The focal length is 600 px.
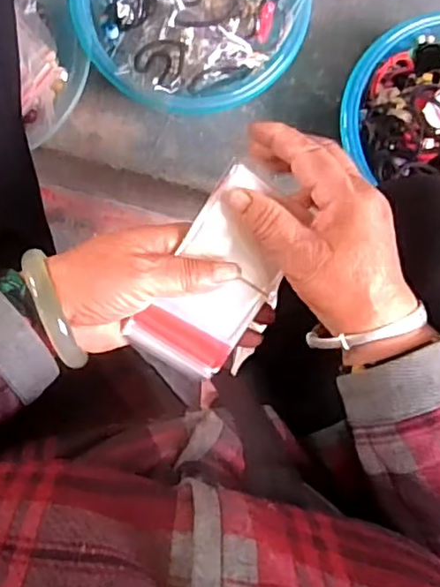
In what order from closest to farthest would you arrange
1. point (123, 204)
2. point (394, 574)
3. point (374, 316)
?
point (394, 574) < point (374, 316) < point (123, 204)

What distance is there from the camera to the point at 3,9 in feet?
1.537

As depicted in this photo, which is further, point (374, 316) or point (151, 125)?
point (151, 125)

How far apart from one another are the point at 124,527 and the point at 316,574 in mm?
71

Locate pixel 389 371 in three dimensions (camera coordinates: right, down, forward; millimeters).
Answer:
(84, 39, 324)

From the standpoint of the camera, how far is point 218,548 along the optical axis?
22.1 cm

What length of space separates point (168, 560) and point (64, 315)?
151mm

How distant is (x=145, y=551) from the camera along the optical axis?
219 mm

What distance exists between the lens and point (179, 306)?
1.200ft

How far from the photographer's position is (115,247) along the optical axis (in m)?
0.335

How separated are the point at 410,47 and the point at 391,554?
1.674ft

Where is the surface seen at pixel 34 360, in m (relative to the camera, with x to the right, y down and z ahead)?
(-0.104, 0.037, 0.325)

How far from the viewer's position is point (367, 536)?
0.265m

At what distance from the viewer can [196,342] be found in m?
0.373

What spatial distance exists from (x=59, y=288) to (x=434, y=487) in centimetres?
21.9

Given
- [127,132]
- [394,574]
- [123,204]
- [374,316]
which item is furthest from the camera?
[123,204]

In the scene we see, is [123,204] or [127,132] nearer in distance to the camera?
[127,132]

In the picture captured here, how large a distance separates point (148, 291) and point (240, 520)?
0.453 ft

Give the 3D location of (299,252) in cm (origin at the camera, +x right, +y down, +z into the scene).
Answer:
(4.1, -2.3, 32.5)

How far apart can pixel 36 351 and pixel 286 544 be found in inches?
6.53

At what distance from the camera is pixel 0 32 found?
1.515ft

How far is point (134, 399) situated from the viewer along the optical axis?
1.254ft

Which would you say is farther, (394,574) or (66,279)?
(66,279)
